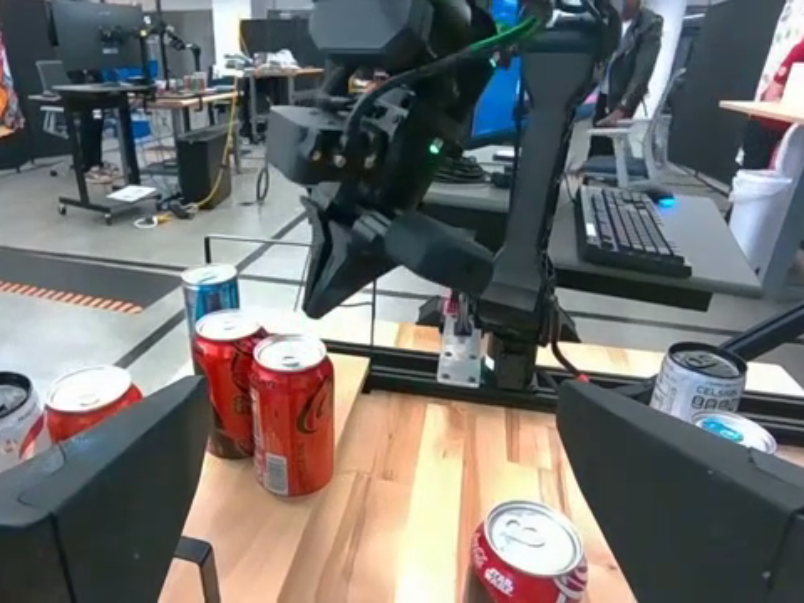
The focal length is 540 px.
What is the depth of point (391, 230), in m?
0.298
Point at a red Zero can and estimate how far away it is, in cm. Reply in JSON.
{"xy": [530, 566], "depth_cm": 29.2}
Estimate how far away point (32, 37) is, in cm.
504.4
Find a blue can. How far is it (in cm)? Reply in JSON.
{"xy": [210, 282], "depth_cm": 50.3}
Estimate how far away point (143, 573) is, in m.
0.079
